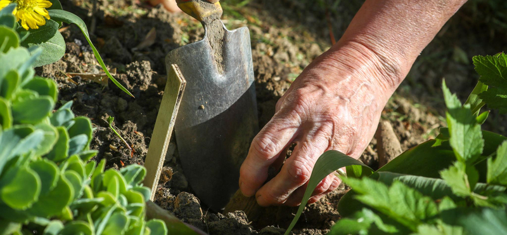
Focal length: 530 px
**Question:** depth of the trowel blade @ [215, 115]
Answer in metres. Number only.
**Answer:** 0.461

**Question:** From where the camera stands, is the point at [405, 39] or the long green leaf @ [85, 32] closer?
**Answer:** long green leaf @ [85, 32]

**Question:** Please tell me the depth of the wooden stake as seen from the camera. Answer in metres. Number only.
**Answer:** 0.371

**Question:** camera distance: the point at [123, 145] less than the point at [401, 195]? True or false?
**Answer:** false

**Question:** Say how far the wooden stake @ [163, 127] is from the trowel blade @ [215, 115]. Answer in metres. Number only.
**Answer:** 0.096

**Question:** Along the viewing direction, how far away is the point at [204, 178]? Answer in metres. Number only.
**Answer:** 0.462

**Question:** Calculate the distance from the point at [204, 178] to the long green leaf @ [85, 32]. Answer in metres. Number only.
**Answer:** 0.162

